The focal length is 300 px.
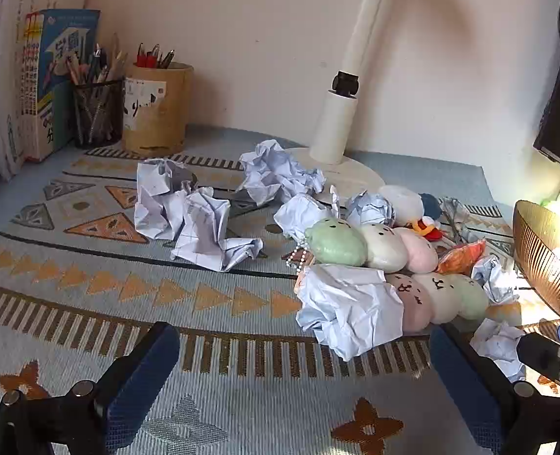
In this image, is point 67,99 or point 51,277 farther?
point 67,99

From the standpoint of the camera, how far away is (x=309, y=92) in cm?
42.8

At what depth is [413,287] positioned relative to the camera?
198 mm

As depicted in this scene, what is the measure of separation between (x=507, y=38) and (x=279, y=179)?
1.664ft

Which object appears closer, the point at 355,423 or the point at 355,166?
the point at 355,423

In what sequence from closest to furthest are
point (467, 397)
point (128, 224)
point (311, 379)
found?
point (467, 397)
point (311, 379)
point (128, 224)

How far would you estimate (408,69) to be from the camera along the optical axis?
0.40m

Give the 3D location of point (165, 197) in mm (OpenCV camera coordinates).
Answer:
(-94, -25, 234)

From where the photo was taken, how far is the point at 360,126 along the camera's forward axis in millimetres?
461

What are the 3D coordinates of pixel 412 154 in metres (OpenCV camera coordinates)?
(0.232, -0.132, 0.486)

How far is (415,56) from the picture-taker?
0.39 m

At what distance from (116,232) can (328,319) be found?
19.2 centimetres

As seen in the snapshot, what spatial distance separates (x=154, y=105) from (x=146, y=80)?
0.03 meters

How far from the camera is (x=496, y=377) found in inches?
2.34

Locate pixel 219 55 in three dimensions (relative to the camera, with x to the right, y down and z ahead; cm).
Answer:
(-9.3, -25.6, 39.1)

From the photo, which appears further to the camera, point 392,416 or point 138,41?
point 138,41

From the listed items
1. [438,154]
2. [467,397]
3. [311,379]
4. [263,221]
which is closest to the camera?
[467,397]

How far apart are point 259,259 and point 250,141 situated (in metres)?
0.27

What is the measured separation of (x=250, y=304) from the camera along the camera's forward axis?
0.658 ft

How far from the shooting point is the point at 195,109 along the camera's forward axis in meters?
0.43

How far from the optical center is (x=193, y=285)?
0.671ft

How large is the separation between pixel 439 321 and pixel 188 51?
0.46 m

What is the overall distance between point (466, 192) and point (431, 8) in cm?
33.4
